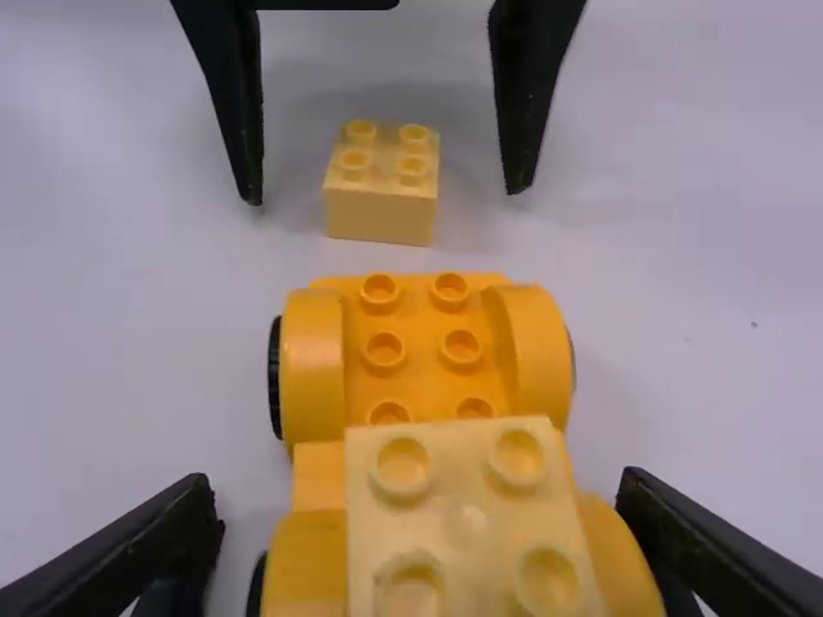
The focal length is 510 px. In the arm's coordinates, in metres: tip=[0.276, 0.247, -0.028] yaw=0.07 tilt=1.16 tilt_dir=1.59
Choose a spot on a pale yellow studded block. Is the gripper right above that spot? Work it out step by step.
Pale yellow studded block: pixel (467, 516)
Where the gripper would land: (416, 499)
Gap right in the picture ≈ 0.004 m
Gap up in the picture ≈ -0.012 m
Picture right, in the arm's axes = (cos(yaw), sin(yaw)) = (cos(0.07), sin(0.07)) = (0.998, 0.070)
Picture up, in the arm's axes = (-sin(yaw), cos(yaw)) = (-0.070, 0.998)
Move = gap right × picture right + gap up × picture up = 0.004 × (0.998, 0.070) + (-0.012) × (-0.070, 0.998) = (0.005, -0.012) m
New position = tip + move = (0.276, 0.247) + (0.005, -0.012) = (0.281, 0.235) m
Distance to move = √(0.005² + (-0.012)²) = 0.013 m
Lined up (within 0.02 m)? 0.013 < 0.02, so yes
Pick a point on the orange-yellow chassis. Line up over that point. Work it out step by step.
Orange-yellow chassis: pixel (426, 339)
Where the gripper would land: (416, 499)
Gap right in the picture ≈ 0.002 m
Gap up in the picture ≈ 0.031 m
Picture right, in the arm's axes = (cos(yaw), sin(yaw)) = (cos(0.07), sin(0.07)) = (0.998, 0.070)
Picture up, in the arm's axes = (-sin(yaw), cos(yaw)) = (-0.070, 0.998)
Move = gap right × picture right + gap up × picture up = 0.002 × (0.998, 0.070) + 0.031 × (-0.070, 0.998) = (0.000, 0.031) m
New position = tip + move = (0.276, 0.247) + (0.000, 0.031) = (0.276, 0.278) m
Distance to move = √(0.000² + 0.031²) = 0.031 m
Already lined up (within 0.02 m)? 0.031 ≥ 0.02, so no
